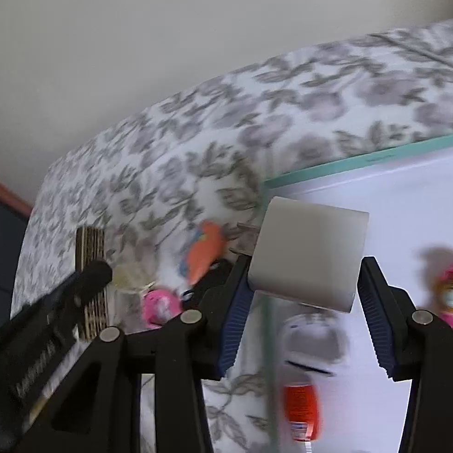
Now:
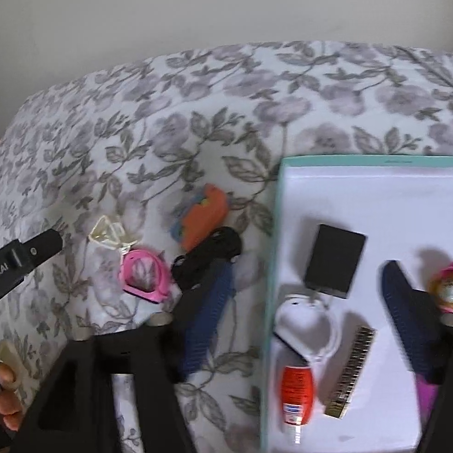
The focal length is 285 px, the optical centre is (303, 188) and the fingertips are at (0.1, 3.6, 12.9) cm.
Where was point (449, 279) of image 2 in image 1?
[451, 282]
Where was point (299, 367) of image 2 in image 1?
[300, 385]
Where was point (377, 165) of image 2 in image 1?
[362, 166]
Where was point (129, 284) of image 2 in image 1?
[152, 322]
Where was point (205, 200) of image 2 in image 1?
[202, 236]
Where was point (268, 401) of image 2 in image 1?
[277, 419]
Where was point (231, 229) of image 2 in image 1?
[226, 260]
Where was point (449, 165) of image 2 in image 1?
[439, 147]
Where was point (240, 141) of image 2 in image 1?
[231, 172]
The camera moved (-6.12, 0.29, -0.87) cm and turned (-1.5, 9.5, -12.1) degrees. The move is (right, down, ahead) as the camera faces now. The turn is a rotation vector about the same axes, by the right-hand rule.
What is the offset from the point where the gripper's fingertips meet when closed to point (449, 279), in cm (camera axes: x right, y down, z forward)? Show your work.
In image 1: (451, 282)
Lens distortion: too large to triangulate
Depth by eye ≈ 20.2 cm
Right of the camera ≈ 11.9 cm
Down from the camera ≈ 7.4 cm
From the fingertips = (right, down, depth) − fingertips = (11.9, 7.4, 20.2) − (0.1, 3.6, 12.9) = (11.8, 3.8, 7.3) cm
Between the fingers? no
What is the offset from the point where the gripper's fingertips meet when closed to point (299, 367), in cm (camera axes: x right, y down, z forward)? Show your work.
In image 1: (300, 385)
Lens distortion: too large to triangulate
Depth by eye ≈ 19.2 cm
Right of the camera ≈ -0.3 cm
Down from the camera ≈ 14.1 cm
From the fingertips = (right, down, depth) − fingertips = (-0.3, 14.1, 19.2) − (0.1, 3.6, 12.9) = (-0.4, 10.5, 6.3) cm
Between the fingers? no
